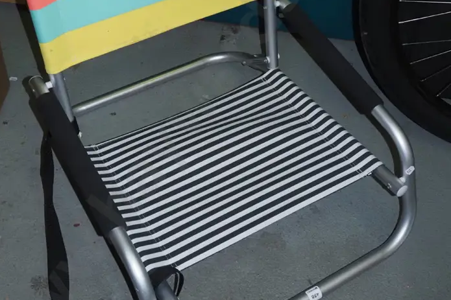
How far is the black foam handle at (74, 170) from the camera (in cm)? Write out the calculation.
Endpoints: (35, 91), (110, 231)
Real size ≈ 25.3 cm
Size in pixels = √((110 - 35)² + (231 - 91)²) = 159 px
Focal length ≈ 610 px
Depth = focal length · real size / size in pixels = 610 · 25.3 / 159 = 97.1 cm
